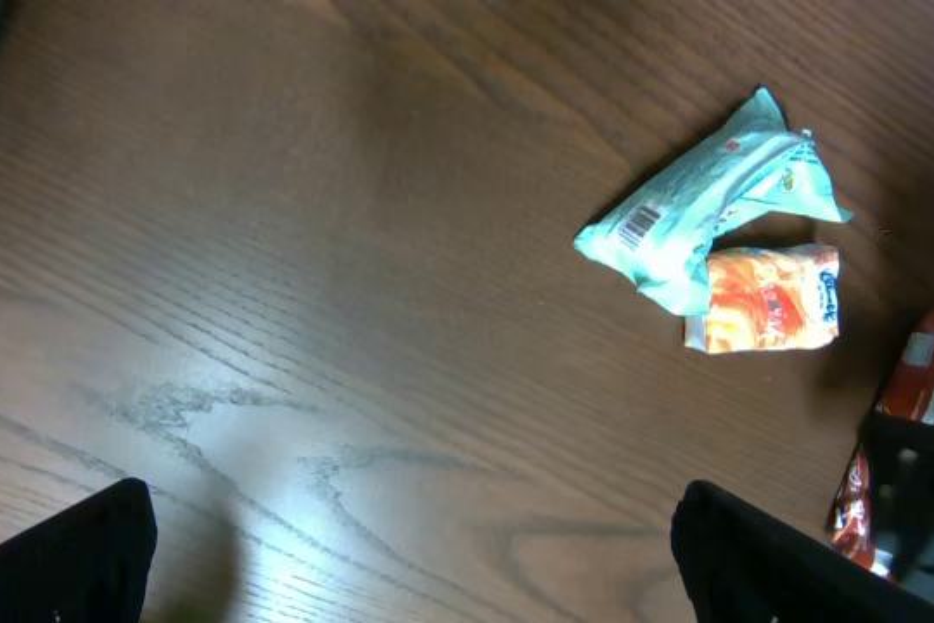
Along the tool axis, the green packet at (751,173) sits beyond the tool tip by 19.2 cm.
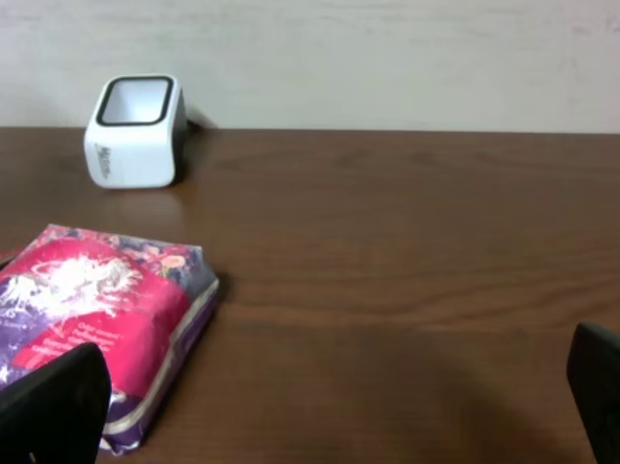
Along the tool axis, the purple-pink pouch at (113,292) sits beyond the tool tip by 14.5 cm.
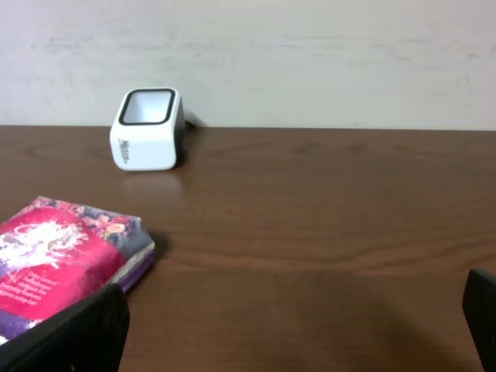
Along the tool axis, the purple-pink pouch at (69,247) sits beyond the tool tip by 14.4 cm.
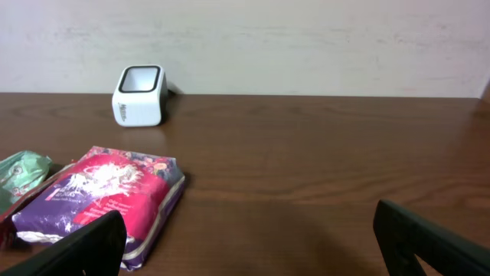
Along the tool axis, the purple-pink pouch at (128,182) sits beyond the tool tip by 14.5 cm.
